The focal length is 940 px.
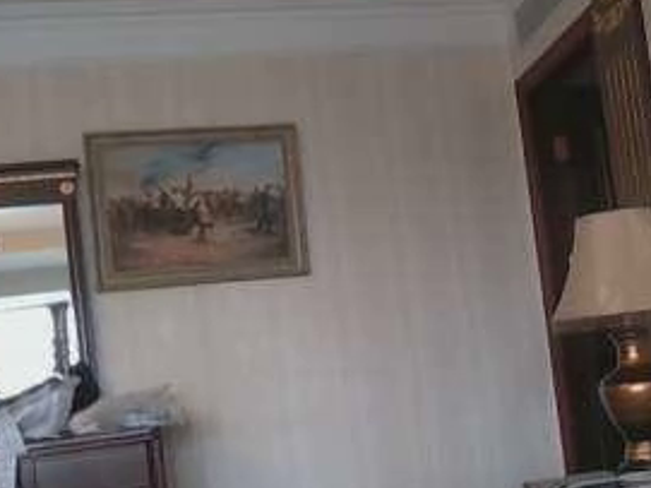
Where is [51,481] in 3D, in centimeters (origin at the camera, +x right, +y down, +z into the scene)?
(-86.9, 77.0, 311.6)

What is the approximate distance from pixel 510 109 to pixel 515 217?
46.8 centimetres

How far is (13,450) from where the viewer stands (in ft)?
10.127

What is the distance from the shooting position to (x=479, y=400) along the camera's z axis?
12.443ft

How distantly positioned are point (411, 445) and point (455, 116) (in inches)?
54.47

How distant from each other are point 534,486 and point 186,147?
200.3 cm

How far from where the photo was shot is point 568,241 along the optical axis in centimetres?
381.3

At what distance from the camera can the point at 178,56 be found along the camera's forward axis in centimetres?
387.8

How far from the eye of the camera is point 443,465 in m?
3.733

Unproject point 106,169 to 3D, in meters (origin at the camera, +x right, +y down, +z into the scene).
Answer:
(-0.816, -0.277, 3.771)

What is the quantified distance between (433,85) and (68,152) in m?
1.473

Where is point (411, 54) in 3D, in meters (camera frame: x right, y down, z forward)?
(0.374, -0.790, 3.997)

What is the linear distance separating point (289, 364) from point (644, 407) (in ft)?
5.301

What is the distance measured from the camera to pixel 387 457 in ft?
12.196

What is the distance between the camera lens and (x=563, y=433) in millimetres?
3752

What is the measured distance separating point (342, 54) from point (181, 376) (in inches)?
57.29

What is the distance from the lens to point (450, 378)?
3.796 metres

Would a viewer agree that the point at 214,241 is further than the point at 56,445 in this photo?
Yes

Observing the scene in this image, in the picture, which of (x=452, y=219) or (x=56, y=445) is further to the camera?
(x=452, y=219)

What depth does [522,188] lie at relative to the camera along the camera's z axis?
13.002ft

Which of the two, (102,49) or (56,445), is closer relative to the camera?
(56,445)
